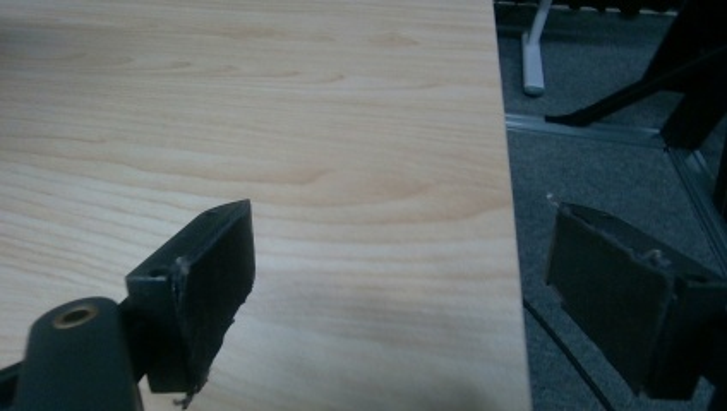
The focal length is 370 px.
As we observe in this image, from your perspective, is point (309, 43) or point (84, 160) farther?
point (309, 43)

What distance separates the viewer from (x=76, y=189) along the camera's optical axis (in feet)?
0.622

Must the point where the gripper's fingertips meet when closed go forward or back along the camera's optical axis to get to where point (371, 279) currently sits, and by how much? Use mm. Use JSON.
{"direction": "forward", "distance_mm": 38}

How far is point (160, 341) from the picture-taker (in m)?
0.066

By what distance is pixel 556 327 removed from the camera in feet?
2.482

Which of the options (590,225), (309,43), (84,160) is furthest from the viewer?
(309,43)

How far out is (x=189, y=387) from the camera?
6.8cm

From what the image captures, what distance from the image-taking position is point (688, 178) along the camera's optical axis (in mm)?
1022

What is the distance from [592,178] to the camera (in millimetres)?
1050

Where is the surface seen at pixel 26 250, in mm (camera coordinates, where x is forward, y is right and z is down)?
(164, -149, 20)

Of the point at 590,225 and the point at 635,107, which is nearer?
the point at 590,225

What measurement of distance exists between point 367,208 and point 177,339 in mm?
119

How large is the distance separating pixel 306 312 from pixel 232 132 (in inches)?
4.98

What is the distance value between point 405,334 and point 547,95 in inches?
57.13

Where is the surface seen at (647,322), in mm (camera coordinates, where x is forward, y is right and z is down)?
(65, 50, 21)

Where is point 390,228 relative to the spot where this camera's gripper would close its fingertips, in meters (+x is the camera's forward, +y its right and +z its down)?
(0.056, 0.004, 0.002)

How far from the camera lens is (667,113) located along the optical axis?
124.6cm

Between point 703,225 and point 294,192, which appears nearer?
point 294,192

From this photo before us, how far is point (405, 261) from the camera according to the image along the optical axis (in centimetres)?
15.6

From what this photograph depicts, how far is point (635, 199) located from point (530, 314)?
499 mm

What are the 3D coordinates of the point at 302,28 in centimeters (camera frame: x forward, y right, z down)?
(31.8, -5.1, -15.3)

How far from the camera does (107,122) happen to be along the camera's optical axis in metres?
0.228

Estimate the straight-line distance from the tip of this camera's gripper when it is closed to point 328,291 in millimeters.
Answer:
49

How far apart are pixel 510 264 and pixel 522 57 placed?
1639 mm

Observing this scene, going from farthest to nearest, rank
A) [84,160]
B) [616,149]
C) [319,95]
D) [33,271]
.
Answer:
1. [616,149]
2. [319,95]
3. [84,160]
4. [33,271]

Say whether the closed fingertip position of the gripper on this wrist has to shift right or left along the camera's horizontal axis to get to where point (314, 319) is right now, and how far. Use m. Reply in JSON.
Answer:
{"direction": "left", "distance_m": 0.027}

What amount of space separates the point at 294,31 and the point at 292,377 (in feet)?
0.925
